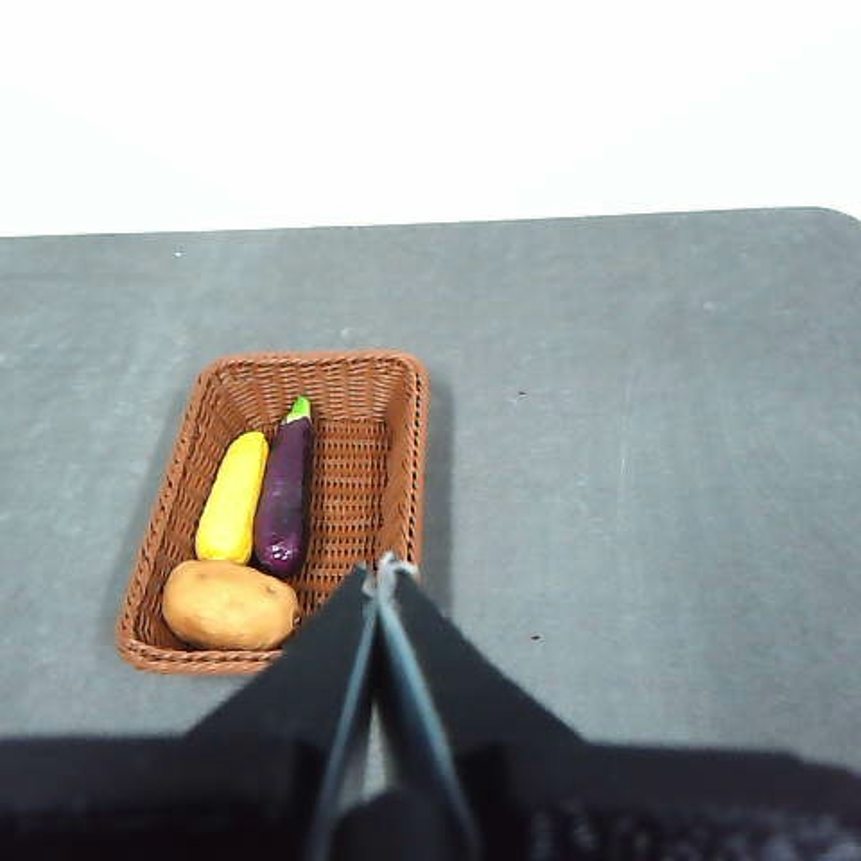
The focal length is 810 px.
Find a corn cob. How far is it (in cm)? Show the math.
Pixel: (232, 497)
Opposite edges: (210, 491), (259, 500)
Size in the image = √((259 - 210)² + (500 - 491)²) = 50 px
Physical size ≈ 3.7 cm
Depth = focal length · physical size / size in the image = 810 · 3.7 / 50 = 59.9 cm
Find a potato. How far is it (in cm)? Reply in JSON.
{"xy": [228, 607], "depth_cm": 51.3}
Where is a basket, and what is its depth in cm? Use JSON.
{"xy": [352, 476], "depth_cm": 65.5}
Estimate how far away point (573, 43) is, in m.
0.735
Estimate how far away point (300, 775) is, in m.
0.061
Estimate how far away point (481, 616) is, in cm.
57.0
